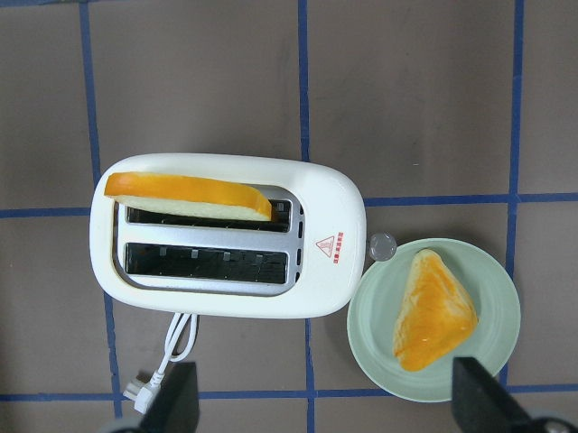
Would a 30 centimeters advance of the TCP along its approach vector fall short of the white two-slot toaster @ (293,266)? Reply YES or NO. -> NO.
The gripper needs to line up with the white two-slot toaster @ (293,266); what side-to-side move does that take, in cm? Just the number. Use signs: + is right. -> -1.0
